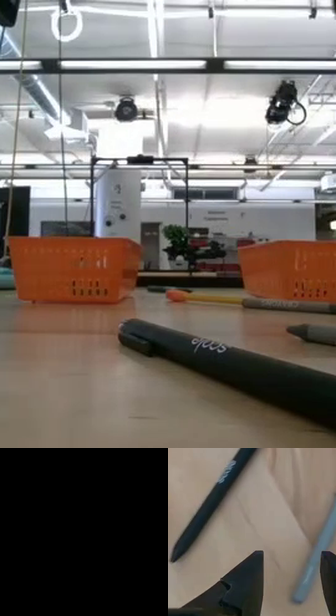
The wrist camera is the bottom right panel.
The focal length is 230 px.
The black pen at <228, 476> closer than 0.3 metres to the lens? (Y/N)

Y

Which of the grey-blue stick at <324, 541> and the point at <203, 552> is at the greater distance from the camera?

The point at <203, 552>

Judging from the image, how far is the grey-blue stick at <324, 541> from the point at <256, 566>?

0.071 metres

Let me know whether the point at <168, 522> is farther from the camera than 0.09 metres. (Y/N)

Y

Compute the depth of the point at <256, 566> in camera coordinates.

0.088 metres

